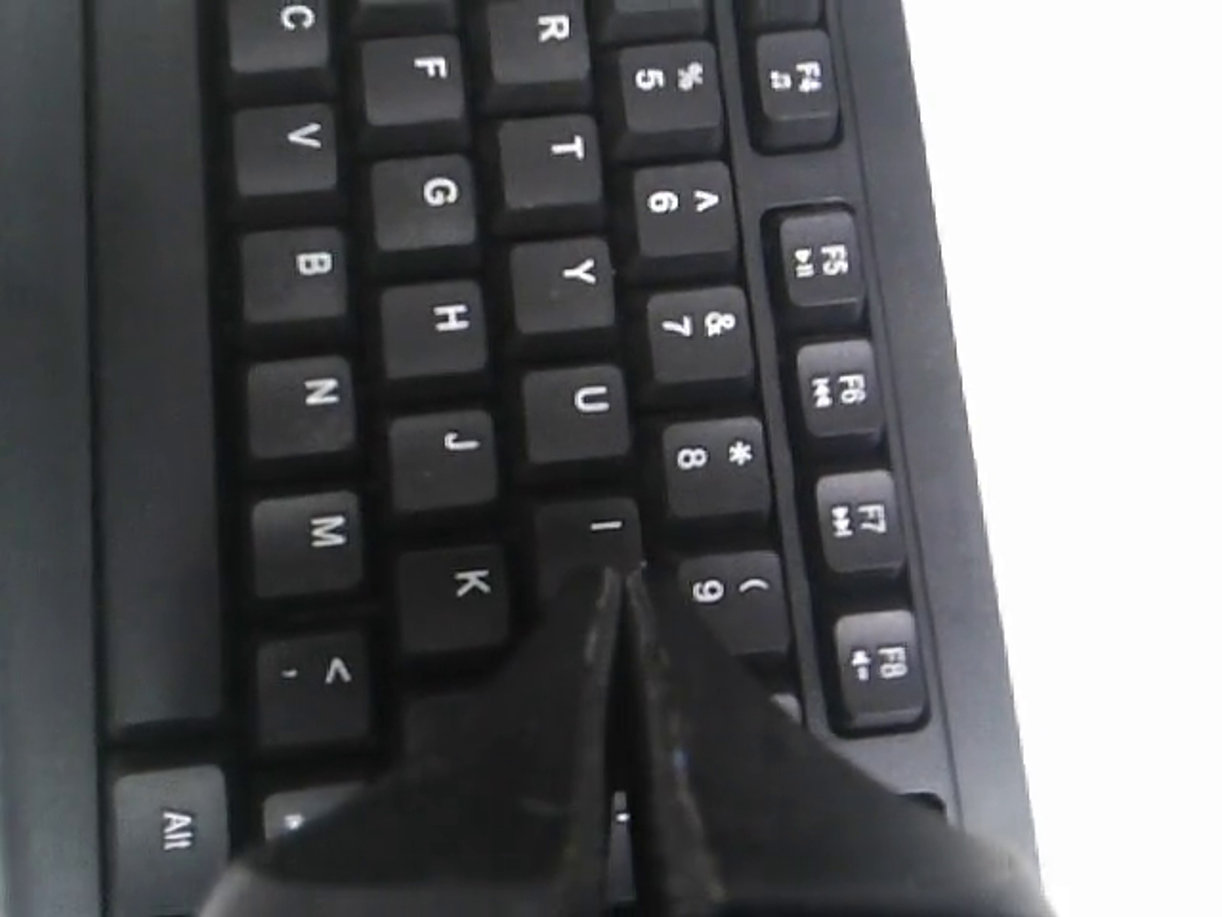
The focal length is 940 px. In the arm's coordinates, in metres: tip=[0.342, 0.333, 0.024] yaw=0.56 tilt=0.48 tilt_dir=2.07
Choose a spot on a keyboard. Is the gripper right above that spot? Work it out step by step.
Keyboard: at (489, 297)
Spot straight below the gripper: (617, 673)
Gap right in the picture ~ -0.019 m
Gap up in the picture ~ 0.053 m
Picture right, in the arm's axes = (cos(yaw), sin(yaw)) = (cos(0.56), sin(0.56)) = (0.847, 0.531)
Picture up, in the arm's axes = (-sin(yaw), cos(yaw)) = (-0.531, 0.847)
Move = gap right * picture right + gap up * picture up = -0.019 * (0.847, 0.531) + 0.053 * (-0.531, 0.847) = (-0.044, 0.035) m
Target = tip + move = (0.342, 0.333) + (-0.044, 0.035) = (0.298, 0.368) m
Length of the move = sqrt((-0.044)**2 + 0.035**2) = 0.056 m
Lined up (within 0.02 m)? 0.056 >= 0.02, so no
